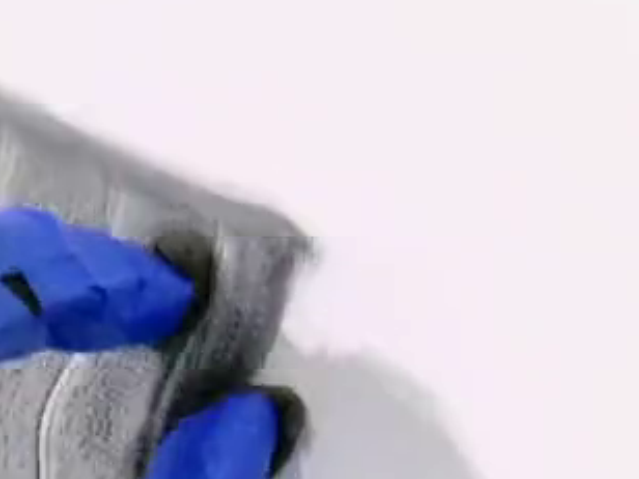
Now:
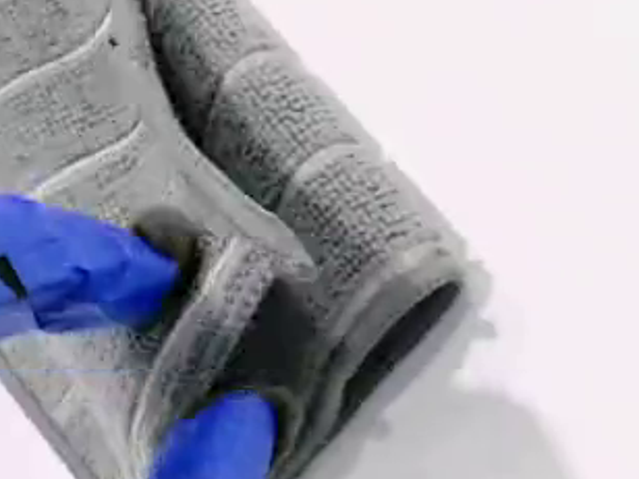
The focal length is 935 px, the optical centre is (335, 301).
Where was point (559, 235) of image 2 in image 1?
out of view
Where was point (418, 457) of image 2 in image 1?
out of view
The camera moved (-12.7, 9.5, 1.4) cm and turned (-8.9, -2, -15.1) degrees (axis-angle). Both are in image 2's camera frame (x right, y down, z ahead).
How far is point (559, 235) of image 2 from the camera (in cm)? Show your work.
Match in image 1: out of view, so can't triangulate
Estimated depth ≈ 15.9 cm
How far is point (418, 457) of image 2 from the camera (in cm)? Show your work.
Match in image 1: out of view, so can't triangulate
Estimated depth ≈ 17.9 cm
